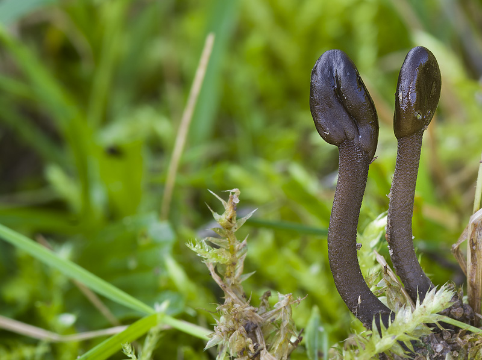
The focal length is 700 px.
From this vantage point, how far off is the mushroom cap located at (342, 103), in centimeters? 10.9 cm from the camera.
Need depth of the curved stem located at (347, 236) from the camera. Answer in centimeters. Somewhere near 11.3 cm.
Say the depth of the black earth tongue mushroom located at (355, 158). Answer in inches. Estimated at 4.3 in.
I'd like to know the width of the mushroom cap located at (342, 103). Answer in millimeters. I'd say 9 mm.
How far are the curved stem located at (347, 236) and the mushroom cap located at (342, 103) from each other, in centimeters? Somewhere around 2.1 cm.
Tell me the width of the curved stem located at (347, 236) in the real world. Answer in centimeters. My estimate is 0.4 cm.
